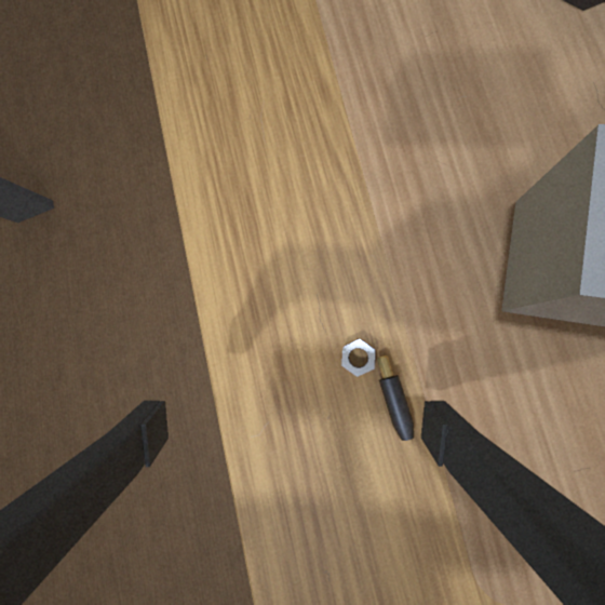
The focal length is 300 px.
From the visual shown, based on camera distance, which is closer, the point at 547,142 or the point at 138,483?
the point at 547,142

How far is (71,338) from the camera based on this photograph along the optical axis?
3.658 feet

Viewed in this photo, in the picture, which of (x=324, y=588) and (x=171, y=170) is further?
(x=171, y=170)

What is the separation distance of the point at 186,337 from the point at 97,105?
3.409 feet

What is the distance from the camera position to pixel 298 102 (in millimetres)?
186

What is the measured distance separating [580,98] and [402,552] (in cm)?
24.1

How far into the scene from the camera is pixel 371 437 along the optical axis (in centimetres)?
15.4

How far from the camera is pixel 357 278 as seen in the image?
0.543 feet

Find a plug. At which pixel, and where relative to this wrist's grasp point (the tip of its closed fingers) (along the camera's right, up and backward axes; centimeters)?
(395, 401), offset (4.7, 0.0, -2.3)

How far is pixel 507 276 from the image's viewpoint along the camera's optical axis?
148 millimetres

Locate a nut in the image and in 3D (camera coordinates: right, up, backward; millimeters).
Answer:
(354,368), at (26, -33, -152)

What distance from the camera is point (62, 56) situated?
130.1cm

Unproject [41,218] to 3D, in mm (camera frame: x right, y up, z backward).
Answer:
(-1051, 337, -1216)

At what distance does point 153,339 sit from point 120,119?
2.913 ft

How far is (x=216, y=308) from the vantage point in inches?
7.13

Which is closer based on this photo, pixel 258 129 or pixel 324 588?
pixel 324 588

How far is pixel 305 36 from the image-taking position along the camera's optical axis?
0.191 metres

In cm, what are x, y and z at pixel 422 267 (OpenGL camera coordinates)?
(6.3, 1.8, -15.9)
